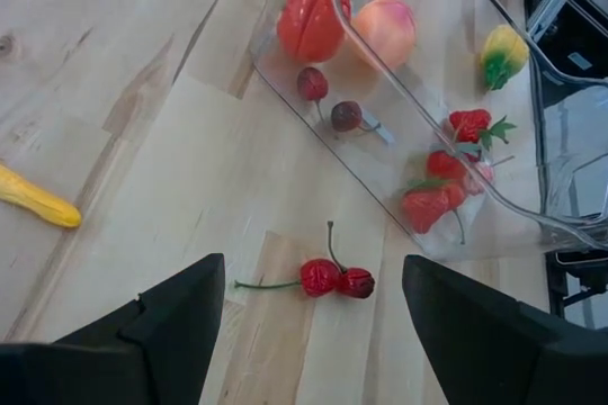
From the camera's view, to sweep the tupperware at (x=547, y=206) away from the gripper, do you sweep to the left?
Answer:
no
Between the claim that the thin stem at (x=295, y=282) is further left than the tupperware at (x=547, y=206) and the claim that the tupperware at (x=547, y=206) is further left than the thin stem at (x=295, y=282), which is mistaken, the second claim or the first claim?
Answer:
the second claim
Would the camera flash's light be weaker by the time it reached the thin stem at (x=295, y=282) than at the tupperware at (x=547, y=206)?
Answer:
no
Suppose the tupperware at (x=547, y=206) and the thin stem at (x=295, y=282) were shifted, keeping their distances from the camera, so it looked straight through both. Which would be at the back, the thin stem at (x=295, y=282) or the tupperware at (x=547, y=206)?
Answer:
the tupperware
